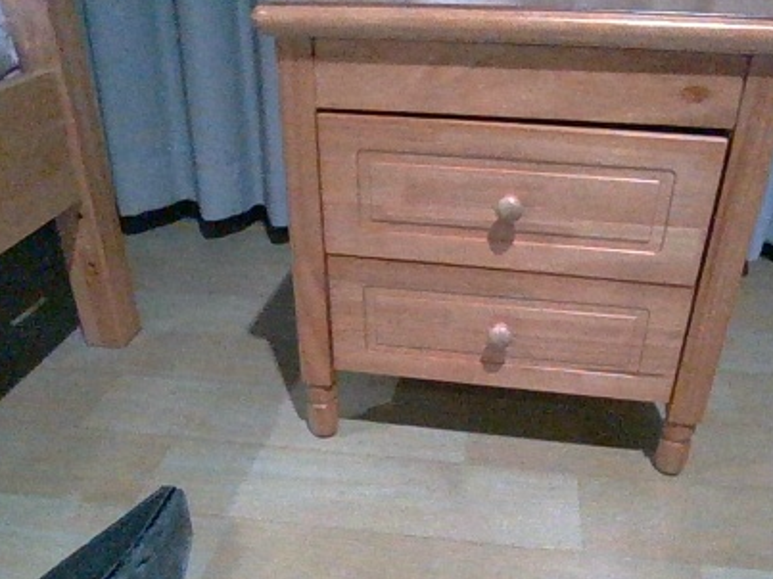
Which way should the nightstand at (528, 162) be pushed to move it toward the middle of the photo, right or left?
Left

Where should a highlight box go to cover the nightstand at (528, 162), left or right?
Right

